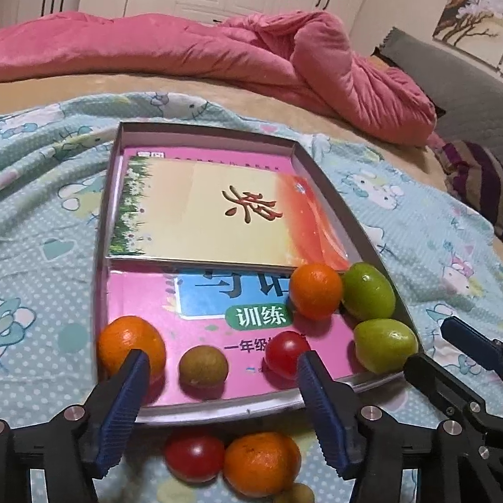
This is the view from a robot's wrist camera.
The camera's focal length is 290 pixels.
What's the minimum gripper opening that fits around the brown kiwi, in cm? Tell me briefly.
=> Around 2.7 centimetres, I'd say.
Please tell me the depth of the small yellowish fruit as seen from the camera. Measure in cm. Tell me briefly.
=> That's 11.8 centimetres.
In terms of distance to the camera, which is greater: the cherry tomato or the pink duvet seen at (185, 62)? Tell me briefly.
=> The pink duvet lies farther out.
